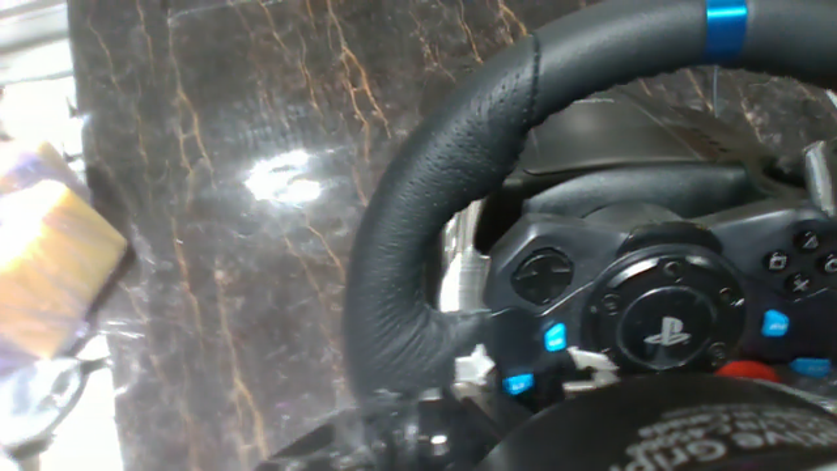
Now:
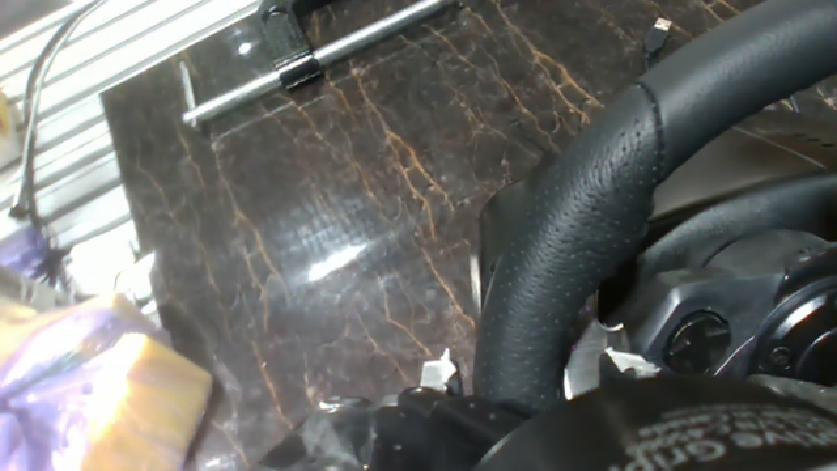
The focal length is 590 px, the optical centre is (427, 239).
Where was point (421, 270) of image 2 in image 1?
[347, 186]
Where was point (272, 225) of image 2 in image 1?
[212, 112]
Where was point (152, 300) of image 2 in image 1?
[80, 158]
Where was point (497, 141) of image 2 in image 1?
[446, 83]
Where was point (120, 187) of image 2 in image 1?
[66, 41]
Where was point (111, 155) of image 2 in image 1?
[62, 5]
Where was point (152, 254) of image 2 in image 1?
[88, 114]
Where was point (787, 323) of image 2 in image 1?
[622, 276]
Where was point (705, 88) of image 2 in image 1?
[581, 49]
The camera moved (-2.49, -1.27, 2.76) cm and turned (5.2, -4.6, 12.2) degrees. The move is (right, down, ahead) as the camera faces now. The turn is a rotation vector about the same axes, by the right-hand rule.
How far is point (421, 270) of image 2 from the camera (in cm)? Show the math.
Match in image 1: (347, 186)
Lens distortion: small
Corrected for the turn = (347, 186) rotated by (-5.2, 4.6, -12.2) degrees = (391, 252)
Disparity in x = 391 - 421 = -30 px
Pixels from centre = 391 - 427 = -36 px
Depth = (focal length * move right - pixels from centre * move ahead) / disparity = (590 * (-2.49) - (-36) * 2.76) / (-30) = (-1469.1 - (-99.36)) / (-30) = -1369.74 / (-30) = 45.7 cm
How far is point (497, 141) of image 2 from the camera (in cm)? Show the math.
Match in image 1: (446, 83)
Lens distortion: small
Corrected for the turn = (446, 83) rotated by (-5.2, 4.6, -12.2) degrees = (465, 133)
Disparity in x = 465 - 497 = -32 px
Pixels from centre = 465 - 427 = 38 px
Depth = (focal length * move right - pixels from centre * move ahead) / disparity = (590 * (-2.49) - 38 * 2.76) / (-32) = (-1469.1 - 104.88) / (-32) = -1573.98 / (-32) = 49.2 cm
